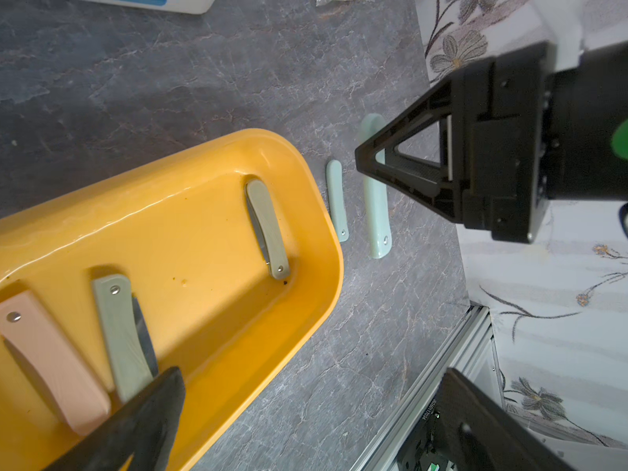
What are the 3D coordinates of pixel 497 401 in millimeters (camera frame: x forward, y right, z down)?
(663, 450, 383)

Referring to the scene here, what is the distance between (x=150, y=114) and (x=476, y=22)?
55.7 centimetres

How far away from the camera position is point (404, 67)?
460mm

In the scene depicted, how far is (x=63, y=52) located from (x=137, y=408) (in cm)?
23.0

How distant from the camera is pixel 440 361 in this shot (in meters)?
0.50

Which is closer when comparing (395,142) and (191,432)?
(395,142)

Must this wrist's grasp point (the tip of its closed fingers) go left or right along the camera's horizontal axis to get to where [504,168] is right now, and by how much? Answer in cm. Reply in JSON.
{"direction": "right", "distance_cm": 7.2}

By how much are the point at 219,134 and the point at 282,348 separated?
0.20 metres

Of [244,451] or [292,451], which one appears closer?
[244,451]

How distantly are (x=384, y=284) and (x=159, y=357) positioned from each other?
0.30 m

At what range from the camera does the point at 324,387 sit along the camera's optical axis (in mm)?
322

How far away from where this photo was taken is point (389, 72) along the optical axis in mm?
430

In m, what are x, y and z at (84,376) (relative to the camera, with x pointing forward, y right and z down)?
(0.170, -0.152, 0.087)

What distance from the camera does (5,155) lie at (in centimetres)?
15.8

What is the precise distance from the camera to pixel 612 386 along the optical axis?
0.52 m

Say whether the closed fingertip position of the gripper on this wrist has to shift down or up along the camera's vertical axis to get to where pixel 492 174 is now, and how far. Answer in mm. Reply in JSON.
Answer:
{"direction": "up", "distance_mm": 71}

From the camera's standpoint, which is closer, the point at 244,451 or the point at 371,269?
the point at 244,451

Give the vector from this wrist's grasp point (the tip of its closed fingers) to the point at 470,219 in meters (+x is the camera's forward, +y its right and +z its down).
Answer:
(0.018, 0.069, -0.056)

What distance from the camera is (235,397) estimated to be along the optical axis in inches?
7.97

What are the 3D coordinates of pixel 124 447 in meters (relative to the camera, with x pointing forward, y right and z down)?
(0.069, -0.050, 0.053)

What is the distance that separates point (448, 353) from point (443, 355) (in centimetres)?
1.6

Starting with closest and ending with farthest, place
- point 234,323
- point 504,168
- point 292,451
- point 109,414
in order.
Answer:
point 504,168 → point 109,414 → point 234,323 → point 292,451

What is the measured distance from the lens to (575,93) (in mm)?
97

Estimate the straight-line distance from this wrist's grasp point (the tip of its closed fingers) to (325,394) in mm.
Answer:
262

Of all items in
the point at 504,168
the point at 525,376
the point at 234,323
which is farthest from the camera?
the point at 525,376

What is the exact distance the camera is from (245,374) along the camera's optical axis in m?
0.22

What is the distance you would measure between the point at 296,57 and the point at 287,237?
0.20m
